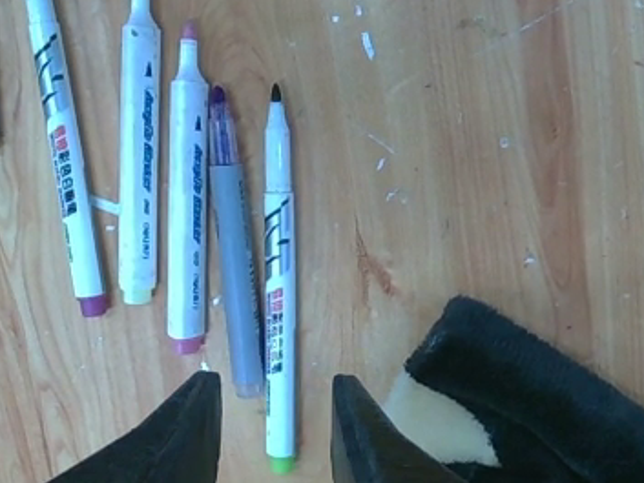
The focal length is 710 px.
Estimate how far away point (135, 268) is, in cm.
24.3
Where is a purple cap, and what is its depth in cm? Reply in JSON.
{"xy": [93, 305], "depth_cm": 25.0}
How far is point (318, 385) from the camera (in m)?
0.255
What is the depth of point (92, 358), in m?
0.264
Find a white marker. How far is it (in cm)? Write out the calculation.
Pixel: (190, 90)
Edges: (185, 354), (189, 22)
Apparent size = √((189 - 185)² + (354 - 22)²) = 332 px
Real size ≈ 11.1 cm
Distance from the camera = focal length × real size / apparent size = 710 × 11.1 / 332 = 23.7 cm
